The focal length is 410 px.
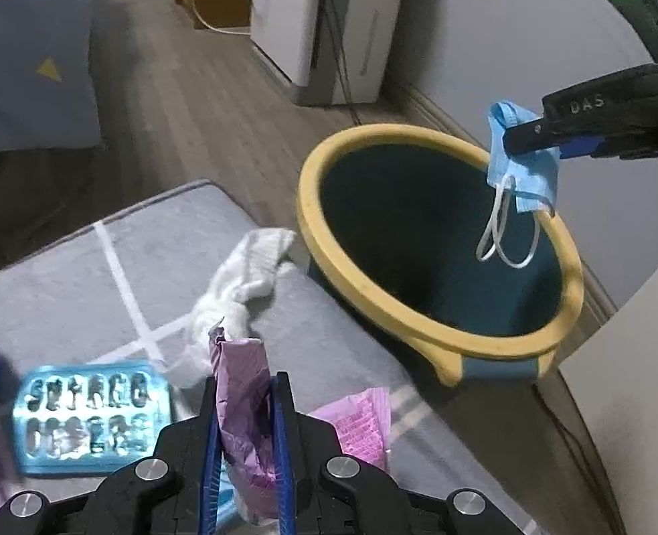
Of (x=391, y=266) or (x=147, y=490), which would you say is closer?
(x=147, y=490)

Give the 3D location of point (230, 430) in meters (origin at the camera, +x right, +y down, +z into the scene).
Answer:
(-0.024, 0.042, 0.098)

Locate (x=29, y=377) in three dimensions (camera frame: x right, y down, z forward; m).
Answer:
(-0.179, 0.067, 0.195)

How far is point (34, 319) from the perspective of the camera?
0.738 ft

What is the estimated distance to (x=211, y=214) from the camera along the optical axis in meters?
0.312

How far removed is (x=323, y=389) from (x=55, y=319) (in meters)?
0.183

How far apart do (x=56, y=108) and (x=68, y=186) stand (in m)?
0.201

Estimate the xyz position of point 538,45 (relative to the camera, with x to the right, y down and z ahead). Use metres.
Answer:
(0.403, -0.400, 0.605)

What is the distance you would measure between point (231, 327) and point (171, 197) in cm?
15.0

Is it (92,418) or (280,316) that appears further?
(280,316)

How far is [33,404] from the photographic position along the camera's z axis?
184 millimetres

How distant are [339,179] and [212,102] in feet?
2.157

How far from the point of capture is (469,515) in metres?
0.065

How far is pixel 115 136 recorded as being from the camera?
741 mm

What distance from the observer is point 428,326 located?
24.5 cm

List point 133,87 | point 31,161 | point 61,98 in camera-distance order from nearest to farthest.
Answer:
1. point 61,98
2. point 31,161
3. point 133,87

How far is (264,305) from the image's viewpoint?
267 mm

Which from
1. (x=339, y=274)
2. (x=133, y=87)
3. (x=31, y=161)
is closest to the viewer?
(x=339, y=274)

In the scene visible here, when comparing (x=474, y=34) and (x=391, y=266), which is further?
(x=474, y=34)

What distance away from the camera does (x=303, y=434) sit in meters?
0.089

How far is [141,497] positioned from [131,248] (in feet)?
0.825

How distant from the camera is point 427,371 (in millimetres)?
264

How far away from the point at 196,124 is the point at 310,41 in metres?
0.313
